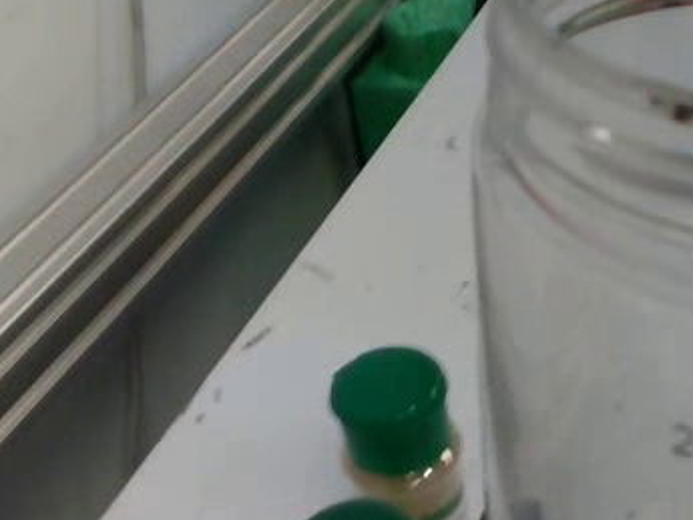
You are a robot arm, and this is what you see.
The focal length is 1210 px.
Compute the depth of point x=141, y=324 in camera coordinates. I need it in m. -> Point x=141, y=324 sits about 0.816m away.
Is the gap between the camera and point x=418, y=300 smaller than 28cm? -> no
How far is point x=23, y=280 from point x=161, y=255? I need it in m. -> About 0.100m apart.
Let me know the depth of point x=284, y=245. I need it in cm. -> About 100.5cm.
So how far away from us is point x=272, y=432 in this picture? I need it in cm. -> It's roughly 50.9cm from the lens.
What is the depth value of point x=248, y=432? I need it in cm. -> Approximately 51.1cm.
